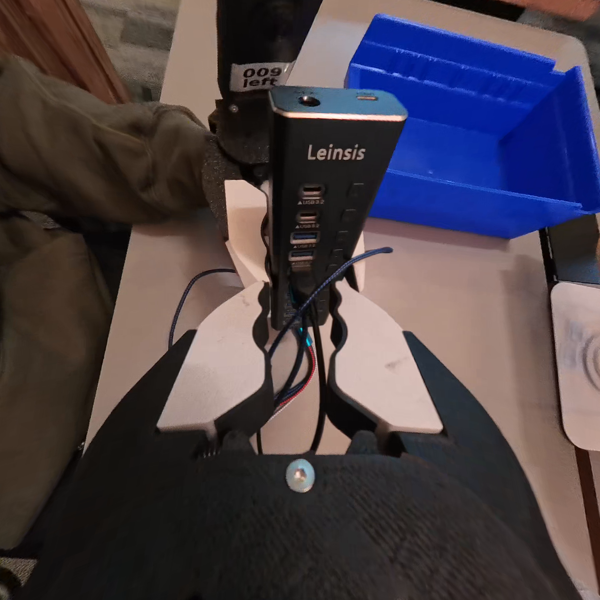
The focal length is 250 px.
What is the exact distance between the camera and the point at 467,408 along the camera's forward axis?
67 millimetres

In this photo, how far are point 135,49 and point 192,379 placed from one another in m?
1.802

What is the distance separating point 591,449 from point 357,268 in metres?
0.428

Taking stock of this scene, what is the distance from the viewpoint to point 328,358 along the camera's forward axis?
30.7 centimetres

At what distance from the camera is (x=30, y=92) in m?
0.221

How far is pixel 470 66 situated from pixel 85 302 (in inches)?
22.06

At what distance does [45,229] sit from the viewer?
292 mm

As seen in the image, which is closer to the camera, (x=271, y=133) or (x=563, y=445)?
(x=271, y=133)

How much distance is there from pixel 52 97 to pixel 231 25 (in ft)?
0.734

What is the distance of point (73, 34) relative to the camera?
0.579 meters

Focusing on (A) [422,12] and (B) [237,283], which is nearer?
(B) [237,283]

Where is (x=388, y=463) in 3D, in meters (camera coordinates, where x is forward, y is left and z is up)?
(0.052, -0.018, -0.034)

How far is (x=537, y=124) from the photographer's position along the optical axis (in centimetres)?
36.6

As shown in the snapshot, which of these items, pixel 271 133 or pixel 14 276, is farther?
pixel 14 276

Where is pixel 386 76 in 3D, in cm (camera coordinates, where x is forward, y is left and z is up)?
(34.9, -12.0, 31.0)

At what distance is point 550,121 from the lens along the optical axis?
350 millimetres

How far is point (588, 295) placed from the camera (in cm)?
37.8
